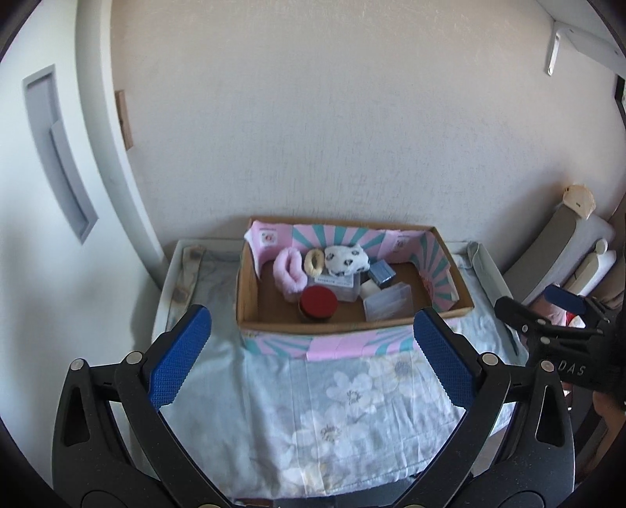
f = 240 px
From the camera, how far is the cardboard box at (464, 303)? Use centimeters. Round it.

32 cm.

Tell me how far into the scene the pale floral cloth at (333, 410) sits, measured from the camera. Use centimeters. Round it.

Close to 28 cm.

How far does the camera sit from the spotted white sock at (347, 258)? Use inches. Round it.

The spotted white sock at (347, 258) sits about 15 in away.

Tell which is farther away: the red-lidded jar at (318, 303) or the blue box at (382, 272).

The blue box, I'd say.

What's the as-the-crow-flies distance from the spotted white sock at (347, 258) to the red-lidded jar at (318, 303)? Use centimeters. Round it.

I get 9 cm.

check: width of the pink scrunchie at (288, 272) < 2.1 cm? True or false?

false

